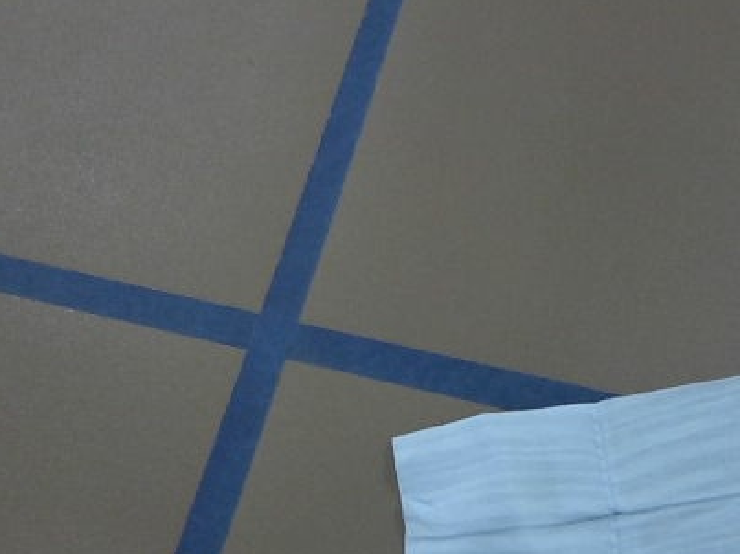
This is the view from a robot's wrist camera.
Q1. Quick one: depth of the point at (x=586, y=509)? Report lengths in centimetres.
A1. 18.8

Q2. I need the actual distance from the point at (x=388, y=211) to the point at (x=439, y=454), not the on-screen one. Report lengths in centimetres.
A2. 6.7

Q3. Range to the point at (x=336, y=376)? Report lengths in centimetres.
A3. 20.8

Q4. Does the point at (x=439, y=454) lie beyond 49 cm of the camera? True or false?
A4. False

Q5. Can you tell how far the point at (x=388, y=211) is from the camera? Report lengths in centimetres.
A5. 22.7

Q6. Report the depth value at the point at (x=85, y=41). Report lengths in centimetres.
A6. 25.9

